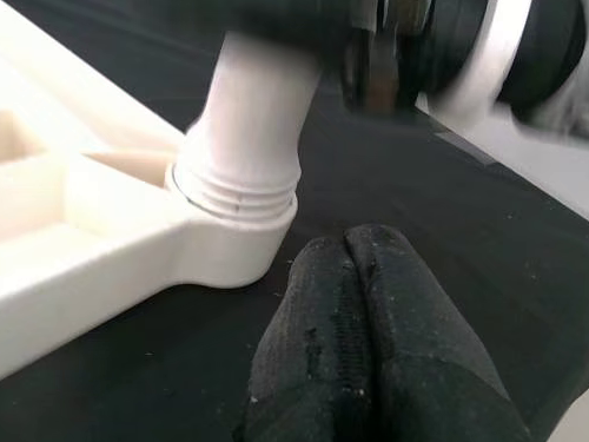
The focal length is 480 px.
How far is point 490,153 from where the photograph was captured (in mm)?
543

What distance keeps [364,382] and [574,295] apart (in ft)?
1.267

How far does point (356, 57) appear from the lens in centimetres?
14.5

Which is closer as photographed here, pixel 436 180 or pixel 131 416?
pixel 131 416

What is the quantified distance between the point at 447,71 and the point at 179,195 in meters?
0.135

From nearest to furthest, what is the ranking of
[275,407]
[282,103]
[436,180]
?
1. [275,407]
2. [282,103]
3. [436,180]

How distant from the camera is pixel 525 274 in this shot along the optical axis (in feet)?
1.253

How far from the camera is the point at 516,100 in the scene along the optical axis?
15.7 centimetres

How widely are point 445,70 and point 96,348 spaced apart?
17.8 cm

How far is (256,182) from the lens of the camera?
8.62 inches

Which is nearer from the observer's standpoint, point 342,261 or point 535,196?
point 342,261

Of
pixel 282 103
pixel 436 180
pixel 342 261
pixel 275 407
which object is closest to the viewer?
pixel 275 407

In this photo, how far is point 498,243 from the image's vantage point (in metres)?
0.408

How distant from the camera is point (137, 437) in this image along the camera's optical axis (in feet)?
0.625

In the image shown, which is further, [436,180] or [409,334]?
[436,180]

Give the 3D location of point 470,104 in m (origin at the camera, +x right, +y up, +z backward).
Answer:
(0.056, 0.037, -0.150)

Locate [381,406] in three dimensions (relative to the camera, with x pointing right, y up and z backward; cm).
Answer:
(1.1, -2.3, -6.1)

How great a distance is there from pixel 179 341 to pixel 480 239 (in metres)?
0.276

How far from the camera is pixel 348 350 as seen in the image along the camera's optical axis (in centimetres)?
6.4

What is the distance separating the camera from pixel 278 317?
0.076m

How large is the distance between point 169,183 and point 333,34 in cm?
12.4

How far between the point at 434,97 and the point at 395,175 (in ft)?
0.969

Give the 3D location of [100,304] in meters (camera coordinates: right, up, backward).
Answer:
(-0.082, -0.035, -0.208)
